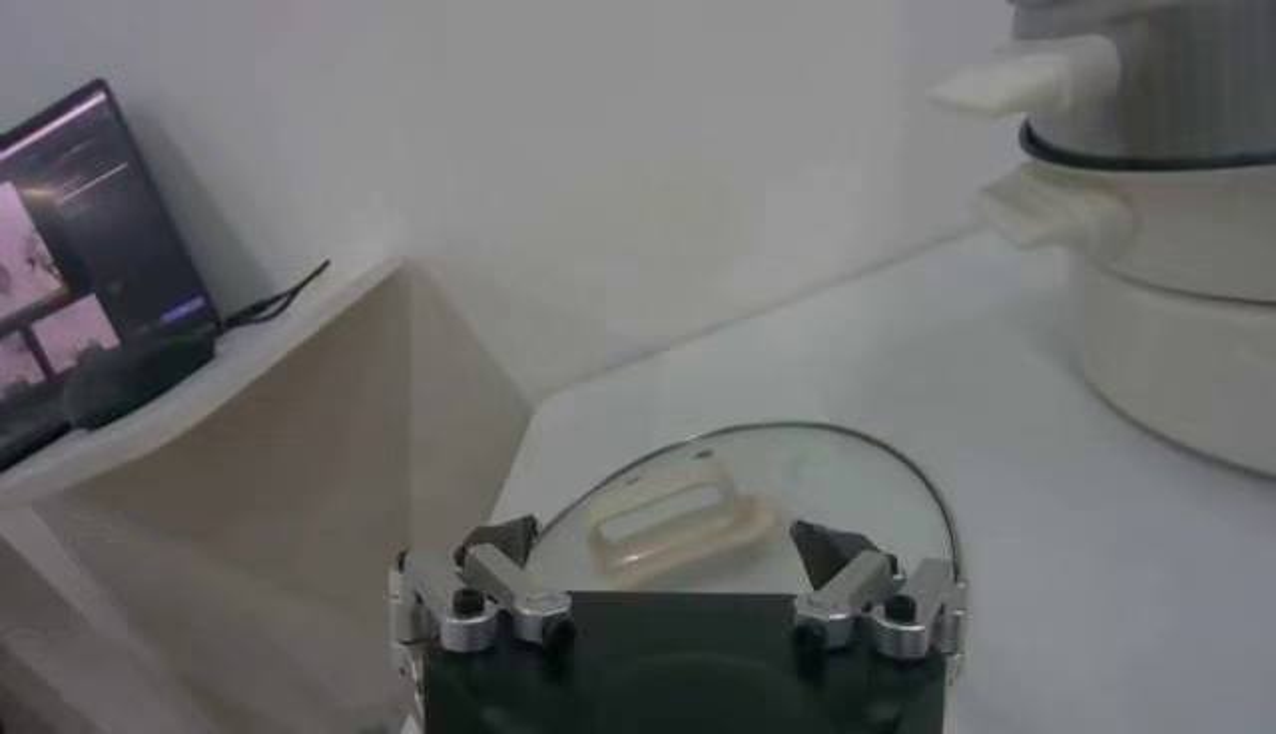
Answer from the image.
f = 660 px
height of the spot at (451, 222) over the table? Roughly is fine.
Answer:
20 cm
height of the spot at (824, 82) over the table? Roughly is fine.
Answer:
18 cm
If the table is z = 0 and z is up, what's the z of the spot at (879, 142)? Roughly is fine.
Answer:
11 cm
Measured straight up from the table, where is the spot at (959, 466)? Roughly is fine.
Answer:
0 cm
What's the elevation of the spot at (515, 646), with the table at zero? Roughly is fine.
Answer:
18 cm
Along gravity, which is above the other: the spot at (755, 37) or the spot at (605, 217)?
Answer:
The spot at (755, 37)
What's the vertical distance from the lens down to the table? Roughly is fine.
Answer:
26 cm
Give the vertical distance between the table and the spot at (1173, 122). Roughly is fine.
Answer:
16 cm
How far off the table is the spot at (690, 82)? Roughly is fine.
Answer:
22 cm
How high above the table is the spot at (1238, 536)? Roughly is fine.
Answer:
0 cm
